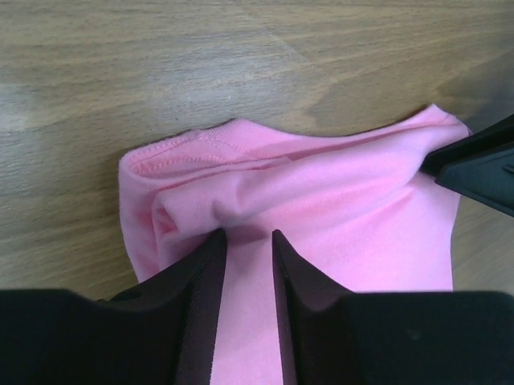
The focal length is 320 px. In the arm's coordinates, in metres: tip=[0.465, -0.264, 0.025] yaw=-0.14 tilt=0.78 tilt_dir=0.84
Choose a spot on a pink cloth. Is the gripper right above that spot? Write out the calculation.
Pink cloth: at (350, 200)
Where the gripper would land: (244, 229)
Offset right in the image: about 0.066 m
Offset up in the image: about 0.005 m
Image right, in the arm's axes = (cos(yaw), sin(yaw)) = (cos(-0.14), sin(-0.14)) = (0.990, -0.140)
Image up, in the arm's axes = (-sin(yaw), cos(yaw)) = (0.140, 0.990)
Move = offset right * image right + offset up * image up = 0.066 * (0.990, -0.140) + 0.005 * (0.140, 0.990) = (0.066, -0.004) m
Target = tip + move = (0.465, -0.264) + (0.066, -0.004) = (0.531, -0.268) m
Distance to move = sqrt(0.066^2 + (-0.004)^2) = 0.066 m
Lined up (within 0.02 m)? 0.066 >= 0.02, so no
